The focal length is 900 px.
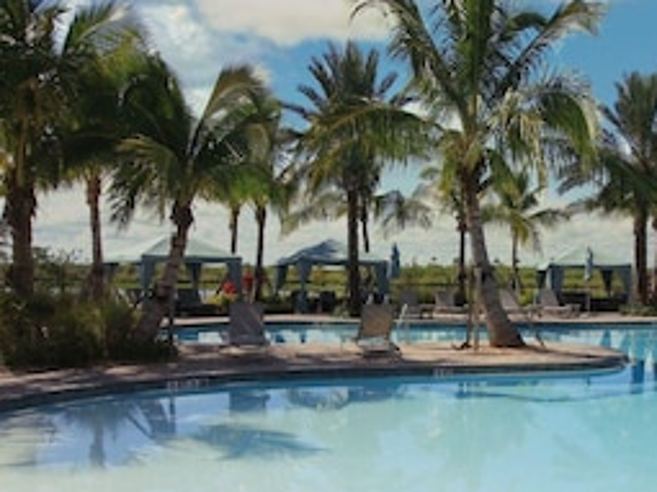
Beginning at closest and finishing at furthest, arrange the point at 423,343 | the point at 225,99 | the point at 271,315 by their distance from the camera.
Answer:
the point at 225,99 < the point at 423,343 < the point at 271,315

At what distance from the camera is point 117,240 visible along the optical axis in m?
28.8

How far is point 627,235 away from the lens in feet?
101

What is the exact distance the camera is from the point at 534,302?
26.4m

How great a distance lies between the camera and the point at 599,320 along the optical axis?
78.5 ft

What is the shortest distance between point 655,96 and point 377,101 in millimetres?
14723

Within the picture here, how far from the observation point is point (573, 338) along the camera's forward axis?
68.5 feet

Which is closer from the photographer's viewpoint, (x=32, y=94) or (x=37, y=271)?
(x=32, y=94)

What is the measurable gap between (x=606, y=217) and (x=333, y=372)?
17288 mm

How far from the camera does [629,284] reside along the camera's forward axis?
2913 centimetres

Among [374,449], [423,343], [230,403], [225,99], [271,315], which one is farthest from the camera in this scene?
[271,315]

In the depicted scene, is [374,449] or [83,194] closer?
[374,449]

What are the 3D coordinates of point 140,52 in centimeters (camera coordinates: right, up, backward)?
(-285, 298, -1502)

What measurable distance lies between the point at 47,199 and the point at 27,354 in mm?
3956

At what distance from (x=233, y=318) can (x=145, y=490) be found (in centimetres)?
955

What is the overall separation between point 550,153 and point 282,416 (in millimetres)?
7211

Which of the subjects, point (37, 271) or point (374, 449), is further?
point (37, 271)

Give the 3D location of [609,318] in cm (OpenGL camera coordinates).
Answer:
(805, -204, -2482)

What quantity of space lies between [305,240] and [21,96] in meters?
16.2

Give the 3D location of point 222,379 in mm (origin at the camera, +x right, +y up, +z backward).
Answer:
(-1492, -1961, -13294)

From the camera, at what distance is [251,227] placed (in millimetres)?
31325

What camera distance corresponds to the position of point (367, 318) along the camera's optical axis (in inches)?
598

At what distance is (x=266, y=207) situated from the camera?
26.5 meters
